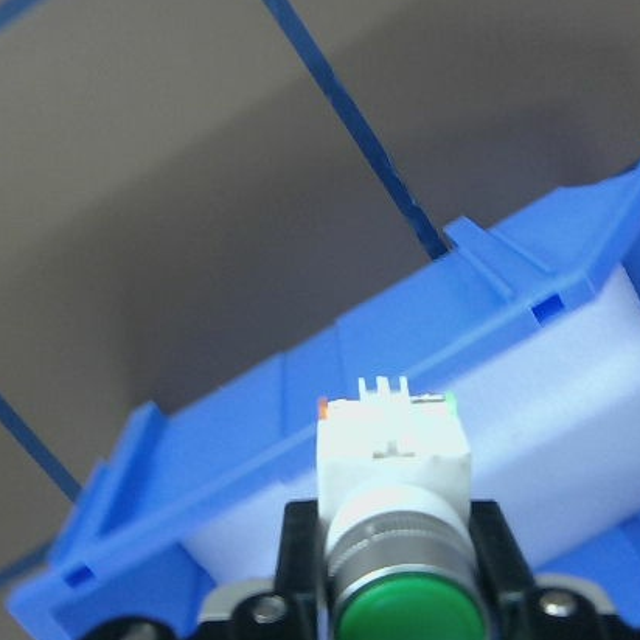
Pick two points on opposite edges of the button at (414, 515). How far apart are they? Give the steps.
Actual span ~ 3.1 cm
Endpoints: (318, 527), (470, 509)
Apparent span = sqrt((470 - 318)**2 + (527 - 509)**2) = 153 px
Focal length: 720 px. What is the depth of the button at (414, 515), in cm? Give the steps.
Depth = focal length * actual span / apparent span = 720 * 3.1 / 153 = 14.6 cm
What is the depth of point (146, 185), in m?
0.359
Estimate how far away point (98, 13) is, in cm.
33.7
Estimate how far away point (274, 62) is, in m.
0.348
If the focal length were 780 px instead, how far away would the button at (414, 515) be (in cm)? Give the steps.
Depth = focal length * actual span / apparent span = 780 * 3.1 / 153 = 15.8 cm
